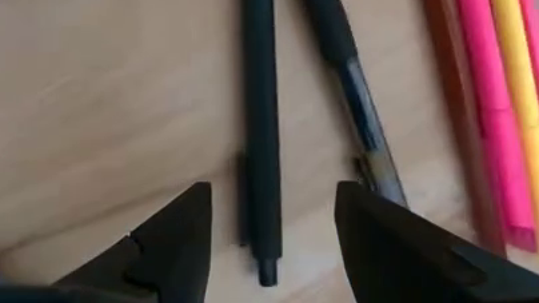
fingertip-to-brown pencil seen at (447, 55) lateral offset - Right: 6.5 centimeters
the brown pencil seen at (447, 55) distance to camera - 15.1 centimeters
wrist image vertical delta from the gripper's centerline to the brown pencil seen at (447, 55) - Up: 2.4 centimeters
